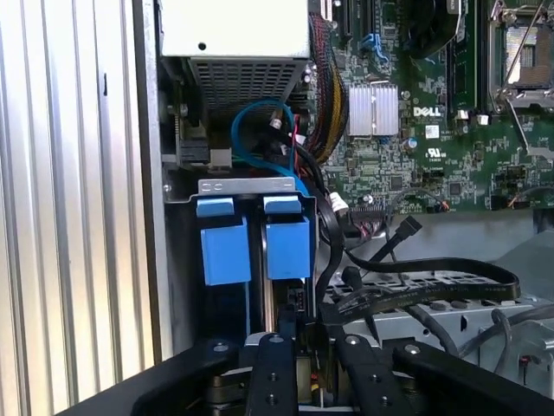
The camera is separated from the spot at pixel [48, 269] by twenty-nine centimetres.
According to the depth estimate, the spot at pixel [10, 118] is twenty-eight centimetres from the camera.
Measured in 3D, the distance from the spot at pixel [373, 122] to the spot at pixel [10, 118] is thirty-one centimetres.
